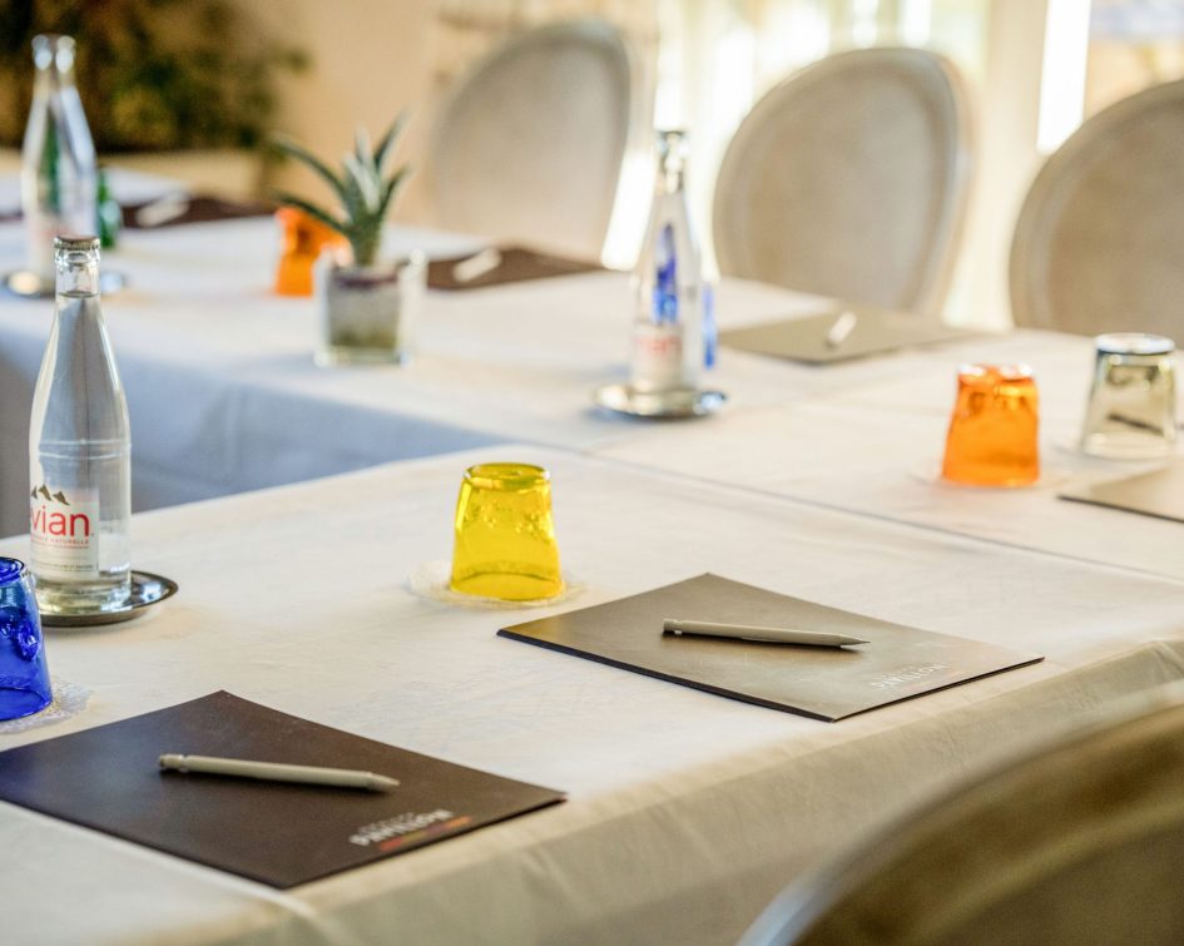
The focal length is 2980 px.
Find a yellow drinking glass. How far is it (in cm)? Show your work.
Pixel: (505, 534)
Opposite edges: (501, 464), (510, 600)
Apparent span = √((510 − 501)² + (600 − 464)²) = 136 px
Actual span ≈ 9.4 cm
Depth = focal length × actual span / apparent span = 2980 × 9.4 / 136 = 206.0 cm
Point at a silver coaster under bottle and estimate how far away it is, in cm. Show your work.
Pixel: (127, 612)
Opposite edges: (46, 625), (176, 583)
Apparent span = √((176 − 46)² + (625 − 583)²) = 137 px
Actual span ≈ 9.1 cm
Depth = focal length × actual span / apparent span = 2980 × 9.1 / 137 = 197.9 cm
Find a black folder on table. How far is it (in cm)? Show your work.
Pixel: (761, 660)
Opposite edges: (501, 630), (1035, 660)
Apparent span = √((1035 − 501)² + (660 − 630)²) = 535 px
Actual span ≈ 34.6 cm
Depth = focal length × actual span / apparent span = 2980 × 34.6 / 535 = 192.7 cm
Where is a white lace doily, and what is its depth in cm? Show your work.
Pixel: (441, 592)
Opposite edges: (407, 583), (579, 593)
Apparent span = √((579 − 407)² + (593 − 583)²) = 172 px
Actual span ≈ 11.9 cm
Depth = focal length × actual span / apparent span = 2980 × 11.9 / 172 = 206.2 cm
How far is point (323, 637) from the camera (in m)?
1.95
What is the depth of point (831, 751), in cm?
177.8
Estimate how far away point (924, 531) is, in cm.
225.0
